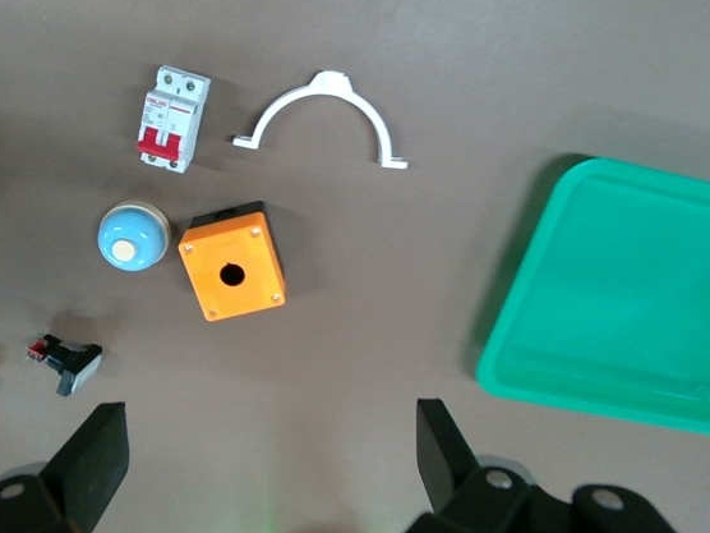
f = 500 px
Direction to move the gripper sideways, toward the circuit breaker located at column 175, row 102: left.
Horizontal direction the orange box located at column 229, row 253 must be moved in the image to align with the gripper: right.
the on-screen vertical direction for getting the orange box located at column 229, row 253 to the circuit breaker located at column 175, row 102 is up
